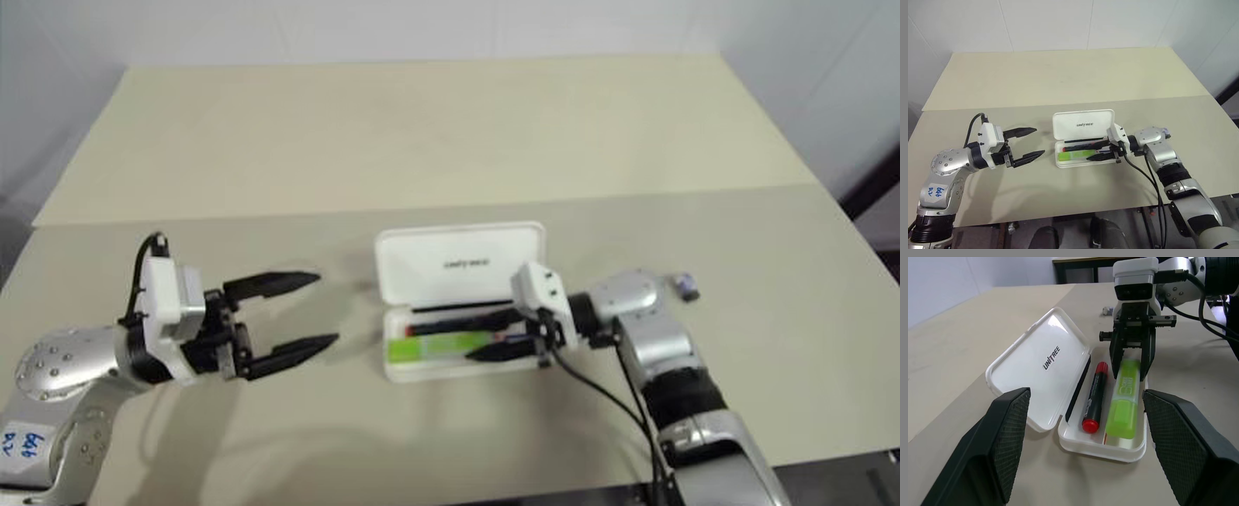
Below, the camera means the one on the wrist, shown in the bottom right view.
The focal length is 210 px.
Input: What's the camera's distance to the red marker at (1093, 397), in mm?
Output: 247 mm
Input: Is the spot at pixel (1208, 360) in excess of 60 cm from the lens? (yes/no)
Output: no
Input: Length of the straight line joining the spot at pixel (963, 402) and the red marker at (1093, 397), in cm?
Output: 19.0 cm
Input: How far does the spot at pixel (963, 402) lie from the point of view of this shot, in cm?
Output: 29.4 cm
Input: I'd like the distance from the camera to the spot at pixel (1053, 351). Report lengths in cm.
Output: 27.3 cm
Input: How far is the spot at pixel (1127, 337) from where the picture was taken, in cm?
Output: 26.6 cm
